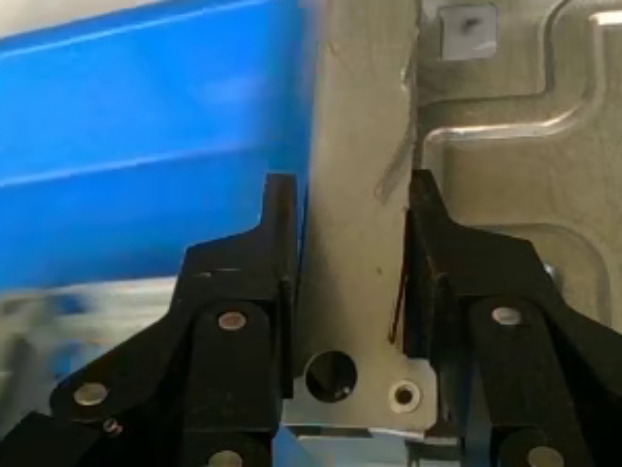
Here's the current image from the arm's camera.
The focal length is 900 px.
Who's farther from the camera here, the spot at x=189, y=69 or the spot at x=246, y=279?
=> It's the spot at x=189, y=69.
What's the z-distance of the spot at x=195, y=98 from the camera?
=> The spot at x=195, y=98 sits about 360 mm away.
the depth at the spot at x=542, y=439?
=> Maybe 99 mm.
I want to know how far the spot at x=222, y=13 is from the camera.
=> Its depth is about 328 mm.
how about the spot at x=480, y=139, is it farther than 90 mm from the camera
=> Yep
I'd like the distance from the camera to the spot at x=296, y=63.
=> It's roughly 314 mm from the lens.
